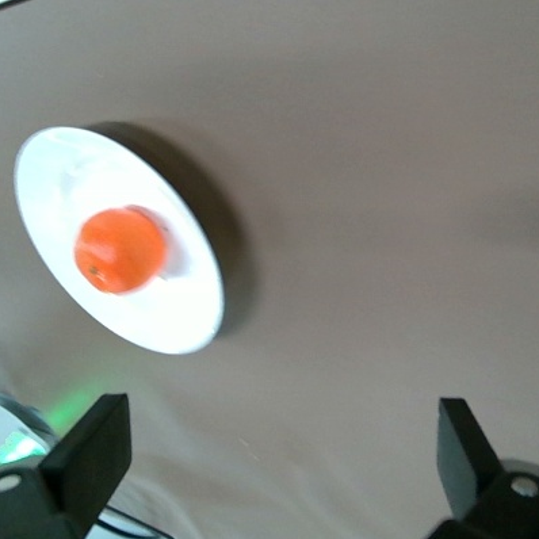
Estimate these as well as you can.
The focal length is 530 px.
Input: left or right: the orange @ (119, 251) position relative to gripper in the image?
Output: Left
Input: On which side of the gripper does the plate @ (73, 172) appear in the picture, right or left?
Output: Left
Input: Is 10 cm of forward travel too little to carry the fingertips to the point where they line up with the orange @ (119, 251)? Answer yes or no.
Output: Yes
